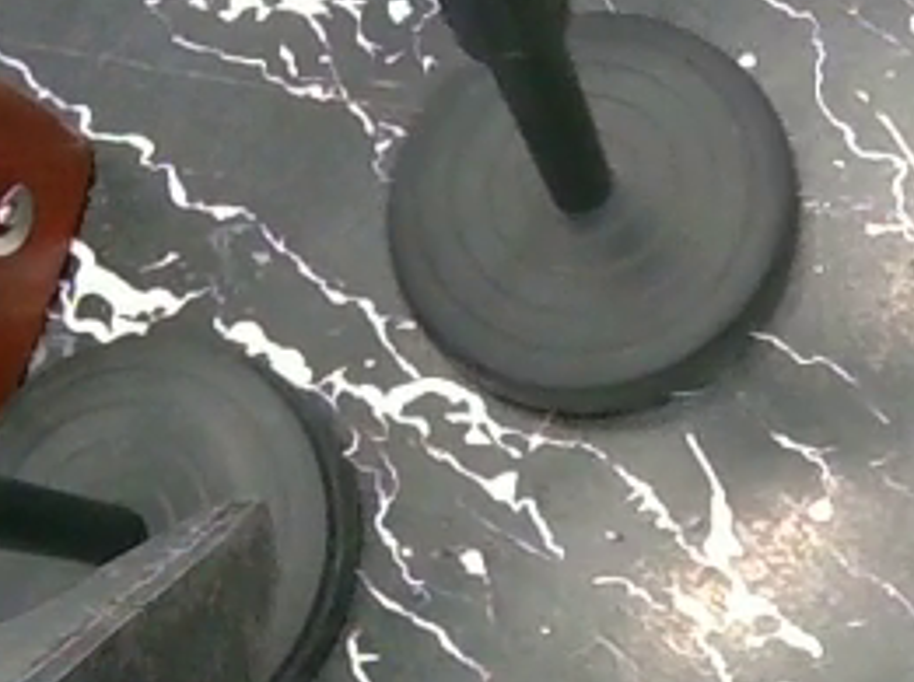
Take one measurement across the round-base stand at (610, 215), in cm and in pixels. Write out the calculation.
True size ≈ 10.9 cm
Edges: (410, 309), (781, 136)
Size in pixels = √((781 - 410)² + (309 - 136)²) = 409 px
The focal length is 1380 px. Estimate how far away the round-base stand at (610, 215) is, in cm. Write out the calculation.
Depth = focal length · true size / size in pixels = 1380 · 10.9 / 409 = 36.8 cm
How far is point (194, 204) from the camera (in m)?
0.399
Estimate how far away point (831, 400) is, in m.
0.355
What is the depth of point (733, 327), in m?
0.356
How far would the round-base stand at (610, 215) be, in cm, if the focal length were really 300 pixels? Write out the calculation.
Depth = focal length · true size / size in pixels = 300 · 10.9 / 409 = 8.0 cm
